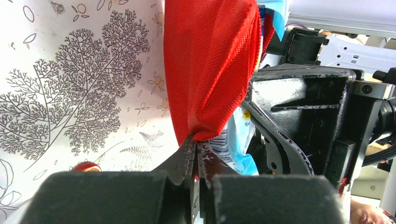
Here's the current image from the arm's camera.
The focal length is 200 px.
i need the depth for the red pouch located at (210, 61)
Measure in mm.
About 113mm.
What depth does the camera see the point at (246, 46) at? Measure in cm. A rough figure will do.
About 11cm.
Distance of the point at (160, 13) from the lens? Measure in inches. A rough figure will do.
About 7in.
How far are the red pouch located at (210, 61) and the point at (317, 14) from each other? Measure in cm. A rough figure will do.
About 86cm.
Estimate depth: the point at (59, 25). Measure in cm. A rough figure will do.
About 12cm.
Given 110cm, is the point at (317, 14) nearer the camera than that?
Yes.
